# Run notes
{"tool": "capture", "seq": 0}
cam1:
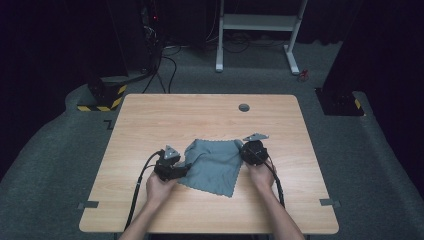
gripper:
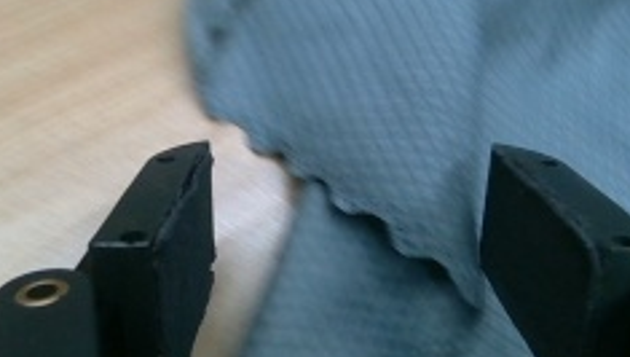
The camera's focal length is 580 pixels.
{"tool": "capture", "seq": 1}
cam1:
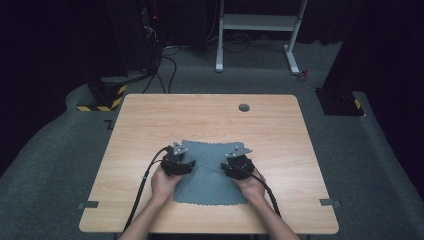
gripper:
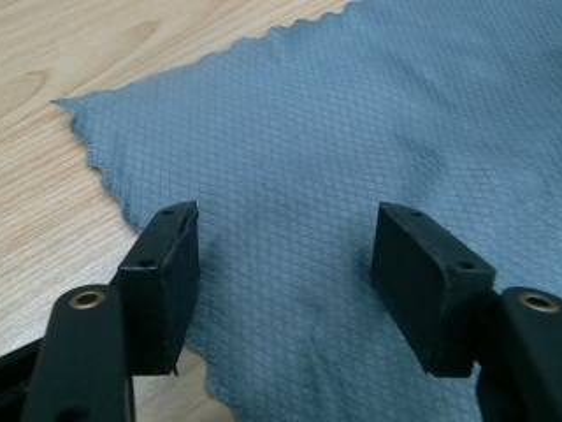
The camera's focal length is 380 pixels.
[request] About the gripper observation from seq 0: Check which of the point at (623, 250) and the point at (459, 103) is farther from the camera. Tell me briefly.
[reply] The point at (459, 103).
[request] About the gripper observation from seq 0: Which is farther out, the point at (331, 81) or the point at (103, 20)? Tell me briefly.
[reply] I'd go with the point at (103, 20).
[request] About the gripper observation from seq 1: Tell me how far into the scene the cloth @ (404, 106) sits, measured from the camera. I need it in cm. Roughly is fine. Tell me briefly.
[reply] Roughly 14 centimetres from the viewpoint.
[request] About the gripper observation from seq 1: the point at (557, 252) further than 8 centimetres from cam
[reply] Yes.
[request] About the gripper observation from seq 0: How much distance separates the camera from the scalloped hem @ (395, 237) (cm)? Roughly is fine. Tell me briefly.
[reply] Roughly 10 centimetres.
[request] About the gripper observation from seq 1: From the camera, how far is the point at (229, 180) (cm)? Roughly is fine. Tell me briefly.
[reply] Estimated at 12 centimetres.
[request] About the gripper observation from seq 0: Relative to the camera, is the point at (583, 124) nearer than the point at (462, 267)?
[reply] No.
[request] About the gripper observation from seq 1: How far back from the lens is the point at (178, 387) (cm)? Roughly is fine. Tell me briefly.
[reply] The depth is 9 centimetres.
